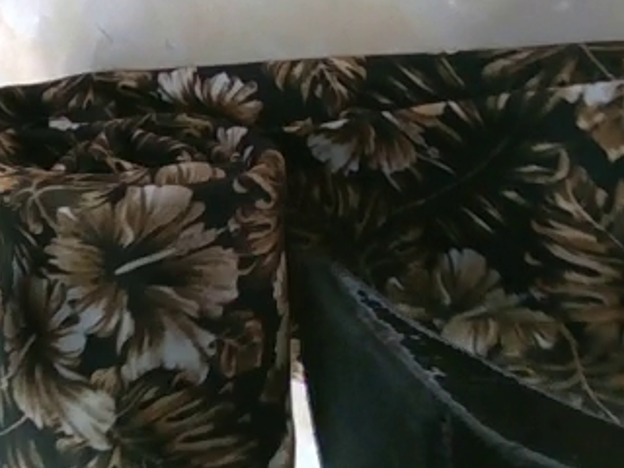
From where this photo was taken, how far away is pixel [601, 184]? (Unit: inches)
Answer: 4.9
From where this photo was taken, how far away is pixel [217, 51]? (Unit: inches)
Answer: 6.4
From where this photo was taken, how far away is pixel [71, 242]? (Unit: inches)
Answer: 4.6
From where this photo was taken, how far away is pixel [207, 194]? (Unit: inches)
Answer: 4.6
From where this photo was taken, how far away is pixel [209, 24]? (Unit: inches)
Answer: 6.3
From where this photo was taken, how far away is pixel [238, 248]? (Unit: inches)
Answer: 4.7
